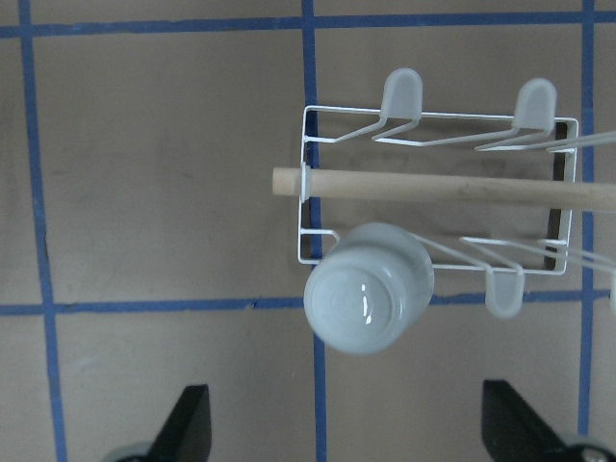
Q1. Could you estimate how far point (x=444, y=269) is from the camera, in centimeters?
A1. Around 39 centimeters.

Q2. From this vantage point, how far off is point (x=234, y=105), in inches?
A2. Around 15 inches.

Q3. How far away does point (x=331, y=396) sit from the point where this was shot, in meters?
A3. Around 0.40 meters.

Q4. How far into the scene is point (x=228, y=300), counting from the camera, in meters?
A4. Around 0.39 meters.

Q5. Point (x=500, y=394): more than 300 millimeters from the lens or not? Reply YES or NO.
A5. NO.

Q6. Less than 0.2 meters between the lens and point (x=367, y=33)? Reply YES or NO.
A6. NO.

